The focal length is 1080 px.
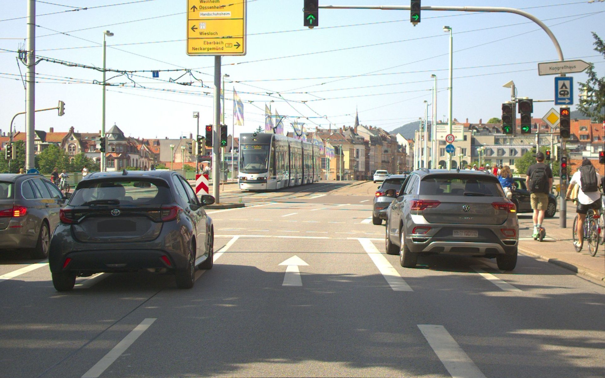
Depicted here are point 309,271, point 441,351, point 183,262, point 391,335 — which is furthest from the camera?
point 309,271

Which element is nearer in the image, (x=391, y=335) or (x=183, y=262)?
(x=391, y=335)

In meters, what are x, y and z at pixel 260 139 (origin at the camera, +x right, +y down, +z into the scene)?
(-2.46, -2.80, 66.07)

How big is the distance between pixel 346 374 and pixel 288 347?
133cm

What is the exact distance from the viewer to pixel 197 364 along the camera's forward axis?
8.36 meters

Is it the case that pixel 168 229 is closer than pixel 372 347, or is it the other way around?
pixel 372 347

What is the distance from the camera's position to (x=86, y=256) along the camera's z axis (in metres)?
12.4

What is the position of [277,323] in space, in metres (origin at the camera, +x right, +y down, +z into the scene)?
(-0.22, 1.33, 10.40)

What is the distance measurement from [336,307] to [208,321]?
5.41 feet

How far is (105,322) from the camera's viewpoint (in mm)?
10708

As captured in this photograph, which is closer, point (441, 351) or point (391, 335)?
point (441, 351)

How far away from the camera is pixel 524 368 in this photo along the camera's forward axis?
849 cm

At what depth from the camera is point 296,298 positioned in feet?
41.3

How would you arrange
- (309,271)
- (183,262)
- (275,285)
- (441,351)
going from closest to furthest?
(441,351) < (183,262) < (275,285) < (309,271)

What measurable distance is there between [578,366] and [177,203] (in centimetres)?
567

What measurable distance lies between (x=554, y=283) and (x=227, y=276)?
4570 mm

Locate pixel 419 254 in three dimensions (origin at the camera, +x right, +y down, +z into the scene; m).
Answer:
(1.80, 1.04, 16.33)

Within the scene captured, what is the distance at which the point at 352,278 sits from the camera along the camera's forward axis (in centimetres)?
1475

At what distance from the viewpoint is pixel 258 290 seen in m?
13.2

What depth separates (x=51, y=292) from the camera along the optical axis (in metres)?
13.2

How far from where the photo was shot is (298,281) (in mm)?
14345

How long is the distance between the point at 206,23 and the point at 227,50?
4.45 feet

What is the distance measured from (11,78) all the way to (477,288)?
15.0 meters
